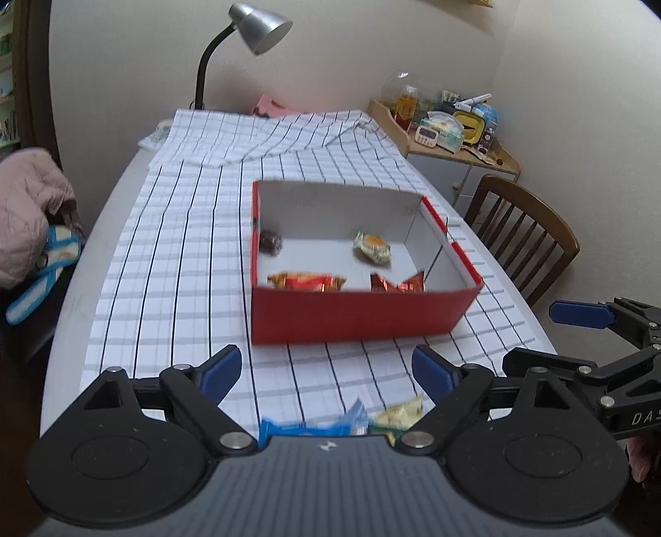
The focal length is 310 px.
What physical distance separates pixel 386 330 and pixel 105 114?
1173 mm

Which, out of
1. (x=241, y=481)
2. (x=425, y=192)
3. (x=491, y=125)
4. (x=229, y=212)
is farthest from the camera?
(x=491, y=125)

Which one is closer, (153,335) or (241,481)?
(241,481)

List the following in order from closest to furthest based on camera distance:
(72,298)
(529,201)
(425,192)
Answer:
(72,298) → (425,192) → (529,201)

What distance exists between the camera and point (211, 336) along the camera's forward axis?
35.3 cm

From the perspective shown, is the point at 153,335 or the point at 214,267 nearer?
the point at 153,335

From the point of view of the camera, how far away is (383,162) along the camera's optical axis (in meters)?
0.83

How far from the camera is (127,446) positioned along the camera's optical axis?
4.9 centimetres

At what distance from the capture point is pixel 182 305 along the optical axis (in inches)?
14.78

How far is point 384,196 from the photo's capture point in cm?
48.4

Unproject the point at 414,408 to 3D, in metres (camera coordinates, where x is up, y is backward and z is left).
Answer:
(-0.140, -0.293, -0.092)

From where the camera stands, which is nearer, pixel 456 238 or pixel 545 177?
pixel 456 238

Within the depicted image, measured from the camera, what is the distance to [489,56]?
0.98 m

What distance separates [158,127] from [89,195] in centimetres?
53.2

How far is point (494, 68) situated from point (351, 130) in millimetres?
862

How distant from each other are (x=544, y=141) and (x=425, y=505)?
1363mm

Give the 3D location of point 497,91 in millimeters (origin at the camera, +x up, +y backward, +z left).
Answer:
(852, -1085, -791)

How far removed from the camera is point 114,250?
41.5 cm

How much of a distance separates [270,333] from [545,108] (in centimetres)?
131.7

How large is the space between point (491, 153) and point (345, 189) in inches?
39.99

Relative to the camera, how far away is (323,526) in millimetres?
37

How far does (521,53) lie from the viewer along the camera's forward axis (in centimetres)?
89.1

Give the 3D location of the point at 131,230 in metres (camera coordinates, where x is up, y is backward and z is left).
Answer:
(0.077, -0.453, 0.339)
